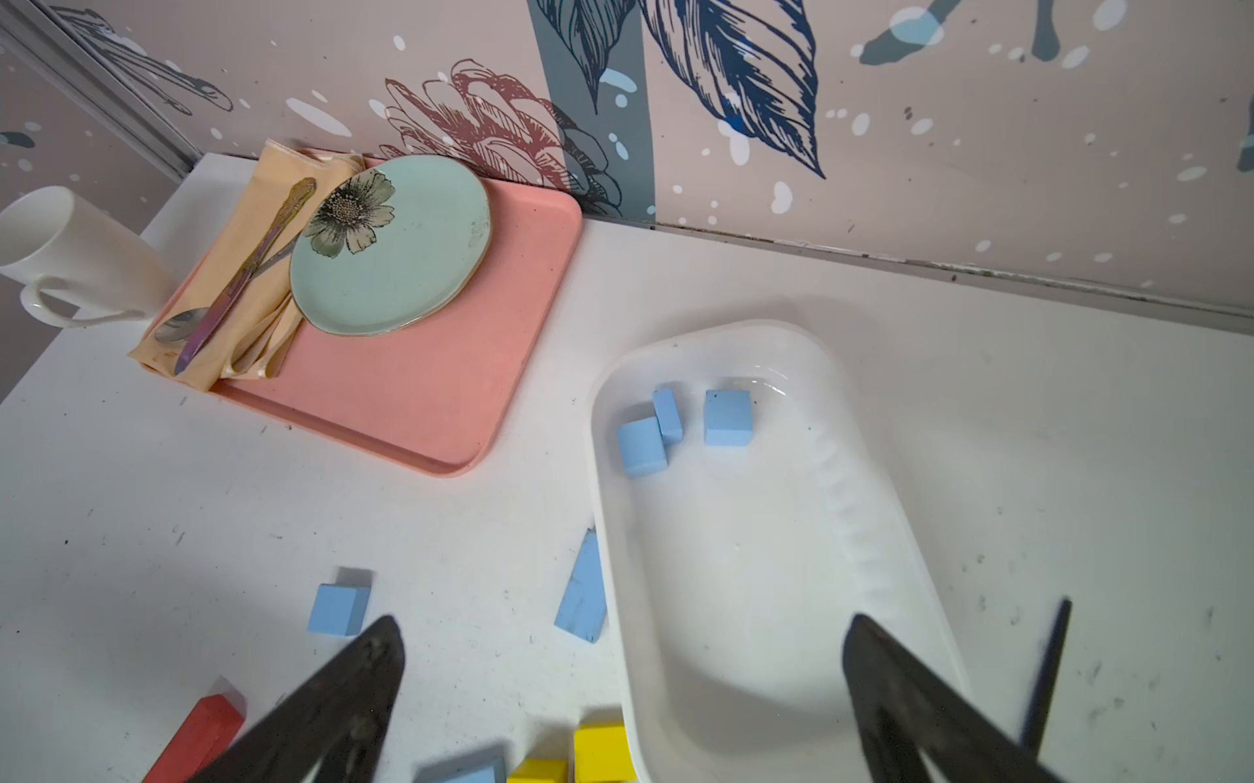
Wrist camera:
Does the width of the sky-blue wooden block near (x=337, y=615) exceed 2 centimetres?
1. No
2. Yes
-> 2.
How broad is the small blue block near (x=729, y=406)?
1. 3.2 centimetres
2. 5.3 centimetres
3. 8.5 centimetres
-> 1.
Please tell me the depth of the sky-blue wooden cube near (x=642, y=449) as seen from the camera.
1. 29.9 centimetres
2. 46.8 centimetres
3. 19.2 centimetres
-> 1.
